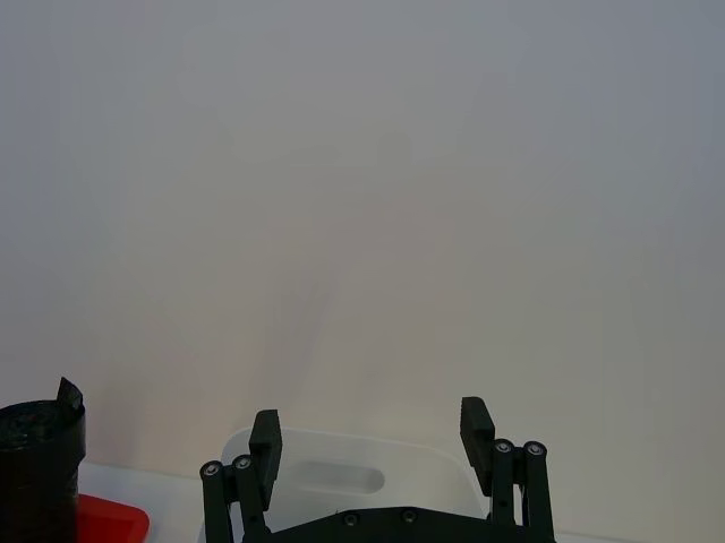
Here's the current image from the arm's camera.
camera depth of the spot at pixel [480, 156]: 0.32 m
the white box at [341, 475] depth: 0.38 m
less depth (the spot at pixel [107, 406] vs the spot at pixel [245, 144]): the spot at pixel [245, 144]
camera range to the spot at pixel [702, 221]: 0.35 m
the spot at pixel [276, 22] depth from viewpoint: 0.29 m
lens-to-spot at pixel [205, 268] distance: 0.35 m
